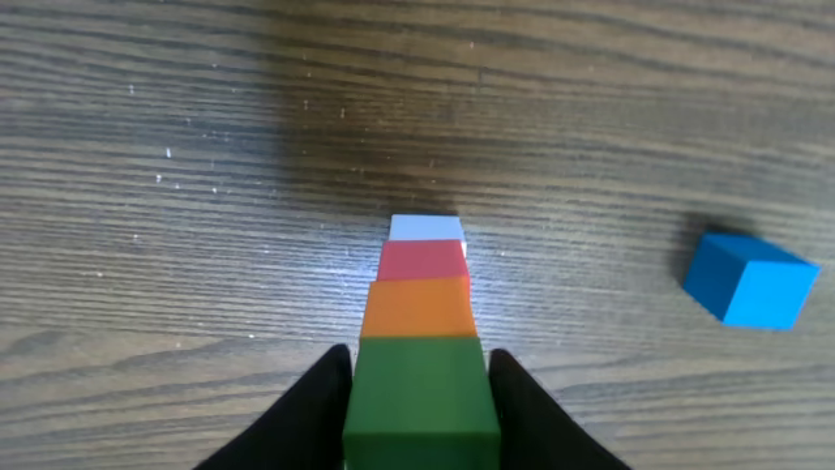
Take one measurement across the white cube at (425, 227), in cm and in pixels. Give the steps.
Actual size ~ 2.7 cm
Edges: (392, 221), (464, 236)
Size in pixels = sqrt((464 - 392)**2 + (236 - 221)**2) = 74 px
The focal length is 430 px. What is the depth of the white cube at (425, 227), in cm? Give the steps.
Distance = focal length * actual size / size in pixels = 430 * 2.7 / 74 = 15.7 cm
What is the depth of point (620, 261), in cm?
17.2
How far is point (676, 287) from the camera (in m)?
0.177
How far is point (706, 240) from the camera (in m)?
0.165
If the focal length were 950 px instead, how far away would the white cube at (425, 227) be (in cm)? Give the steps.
Distance = focal length * actual size / size in pixels = 950 * 2.7 / 74 = 34.7 cm
